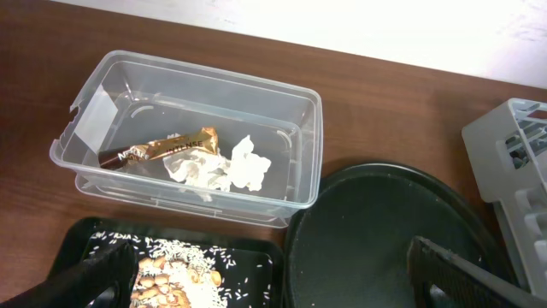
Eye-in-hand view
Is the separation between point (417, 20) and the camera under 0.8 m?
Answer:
Yes.
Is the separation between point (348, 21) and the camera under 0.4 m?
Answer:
No.
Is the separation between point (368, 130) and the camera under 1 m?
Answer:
Yes.
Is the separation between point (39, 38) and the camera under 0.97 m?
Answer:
Yes.
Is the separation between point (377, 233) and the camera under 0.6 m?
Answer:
Yes.
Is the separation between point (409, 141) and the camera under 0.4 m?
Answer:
No.
